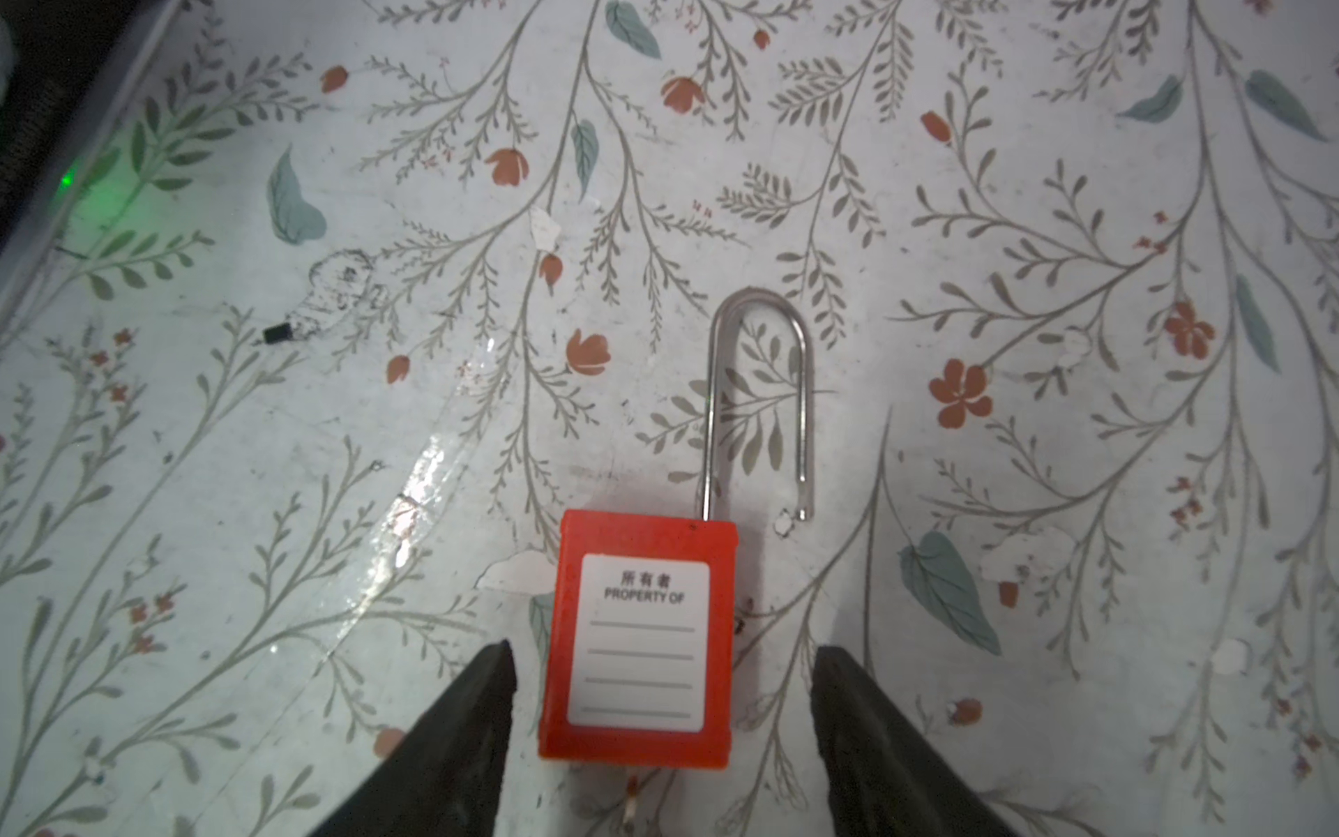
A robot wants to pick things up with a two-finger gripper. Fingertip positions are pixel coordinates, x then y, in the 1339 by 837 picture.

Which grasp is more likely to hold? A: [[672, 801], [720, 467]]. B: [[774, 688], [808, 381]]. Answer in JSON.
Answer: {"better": "A", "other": "misses"}

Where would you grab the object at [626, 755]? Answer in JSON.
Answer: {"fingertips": [[514, 608], [766, 628]]}

